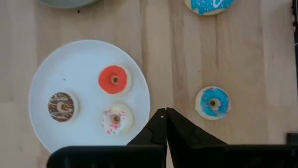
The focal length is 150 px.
[INFO] the white plate at (88, 93) depth (from camera): 25.4 centimetres
[INFO] the spot at (267, 16) depth (from camera): 23.4 centimetres
[INFO] the tiny blue donut at (213, 103) depth (from camera): 22.3 centimetres
[INFO] the spot at (272, 47) depth (from camera): 23.3 centimetres
[INFO] the spot at (51, 92) depth (from camera): 25.7 centimetres
